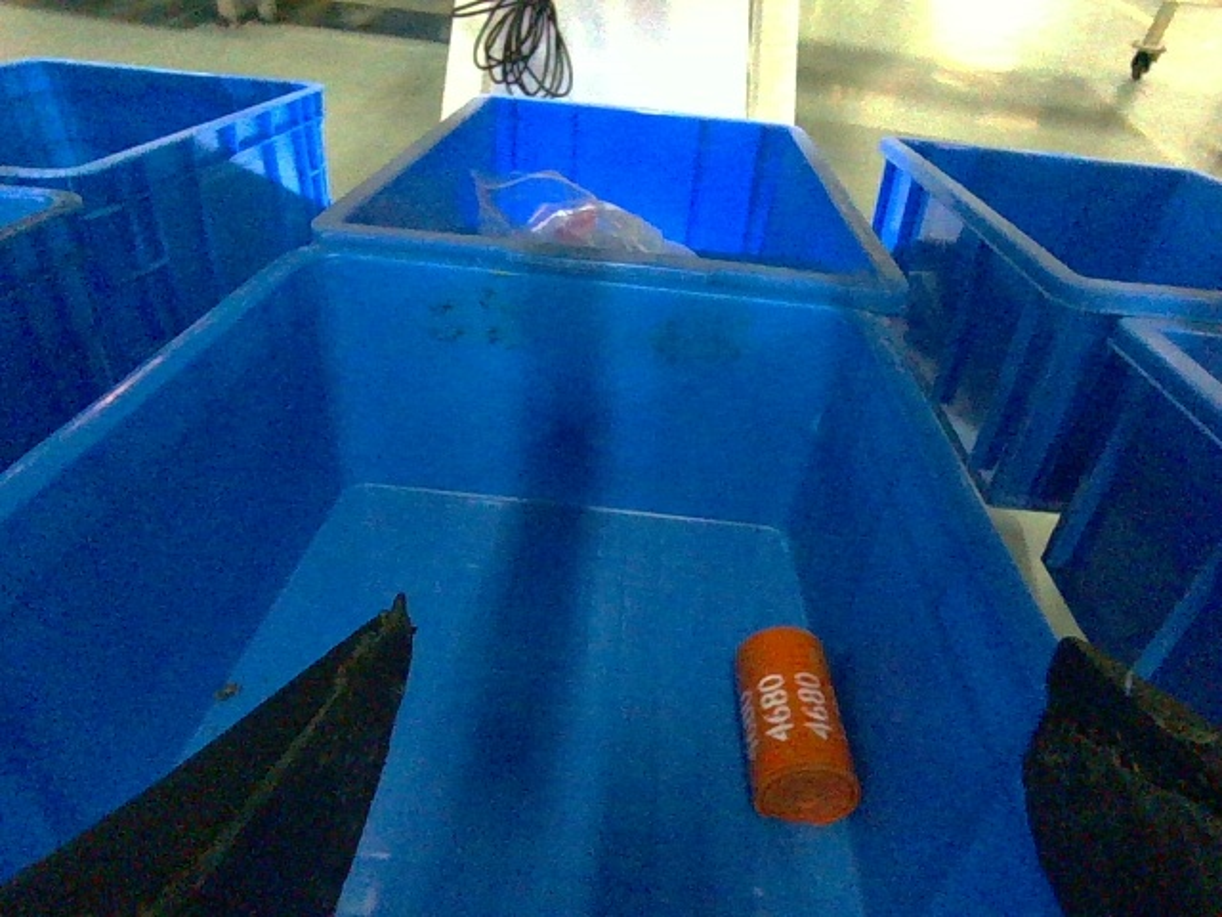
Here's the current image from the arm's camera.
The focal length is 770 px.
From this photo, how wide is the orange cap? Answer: around 0.041 meters
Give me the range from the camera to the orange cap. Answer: around 0.331 meters
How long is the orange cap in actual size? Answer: around 0.088 meters
